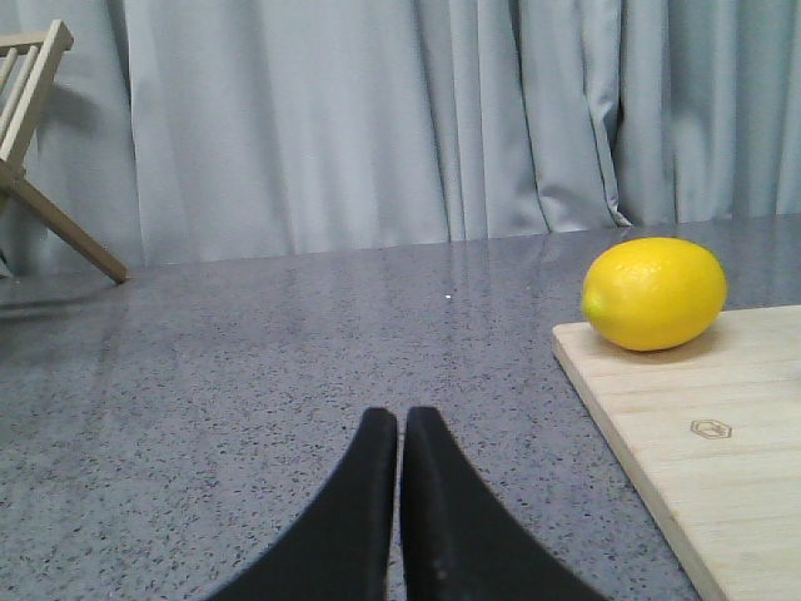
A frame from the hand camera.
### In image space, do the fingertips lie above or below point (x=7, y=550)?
In the picture, the fingertips are above point (x=7, y=550).

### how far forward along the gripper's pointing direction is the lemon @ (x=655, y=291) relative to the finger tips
The lemon @ (x=655, y=291) is 0.210m ahead.

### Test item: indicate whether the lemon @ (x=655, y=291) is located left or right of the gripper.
From what I can see, right.

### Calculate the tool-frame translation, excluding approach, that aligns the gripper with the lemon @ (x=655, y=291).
It's 0.139m right and 0.053m down.

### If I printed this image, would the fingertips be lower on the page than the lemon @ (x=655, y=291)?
Yes.

